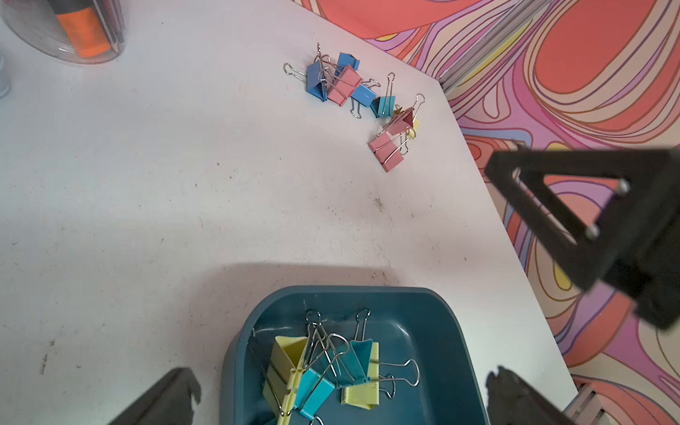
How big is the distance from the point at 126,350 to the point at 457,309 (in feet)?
1.32

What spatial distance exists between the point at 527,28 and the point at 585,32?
12.7cm

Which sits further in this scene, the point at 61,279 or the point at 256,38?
the point at 256,38

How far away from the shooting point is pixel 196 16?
388mm

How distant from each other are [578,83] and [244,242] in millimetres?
740

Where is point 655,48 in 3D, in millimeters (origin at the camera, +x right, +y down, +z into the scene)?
(566, -277, 562)

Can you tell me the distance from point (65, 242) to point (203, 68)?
228 millimetres

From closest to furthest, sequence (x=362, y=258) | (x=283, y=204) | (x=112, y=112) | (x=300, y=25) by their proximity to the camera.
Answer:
(x=112, y=112) < (x=283, y=204) < (x=362, y=258) < (x=300, y=25)

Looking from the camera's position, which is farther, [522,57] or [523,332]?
[522,57]

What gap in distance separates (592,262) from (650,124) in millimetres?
632

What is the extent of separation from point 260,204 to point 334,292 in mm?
128

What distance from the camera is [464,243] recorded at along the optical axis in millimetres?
549

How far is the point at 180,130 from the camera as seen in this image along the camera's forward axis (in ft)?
1.00

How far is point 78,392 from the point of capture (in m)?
0.19

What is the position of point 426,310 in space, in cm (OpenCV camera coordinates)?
(9.4, 9.9, 34.1)

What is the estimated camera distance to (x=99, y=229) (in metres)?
0.23

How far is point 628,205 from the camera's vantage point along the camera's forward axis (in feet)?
0.45

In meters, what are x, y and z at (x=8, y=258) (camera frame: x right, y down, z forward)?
(-0.209, 0.027, 0.195)

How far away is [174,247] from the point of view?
258 millimetres

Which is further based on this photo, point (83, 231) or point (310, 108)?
point (310, 108)

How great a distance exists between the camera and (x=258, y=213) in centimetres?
32.0

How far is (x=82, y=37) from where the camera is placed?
0.859 ft

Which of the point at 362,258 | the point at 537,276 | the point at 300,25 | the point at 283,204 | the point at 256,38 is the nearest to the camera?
the point at 283,204
